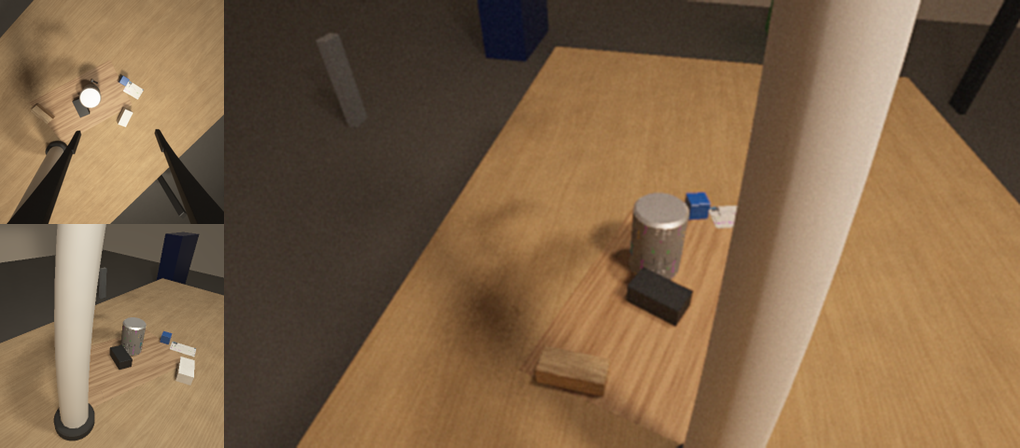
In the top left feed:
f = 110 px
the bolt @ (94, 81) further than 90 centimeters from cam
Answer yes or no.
No
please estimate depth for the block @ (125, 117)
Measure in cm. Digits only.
51.8
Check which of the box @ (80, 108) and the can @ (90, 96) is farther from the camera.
box
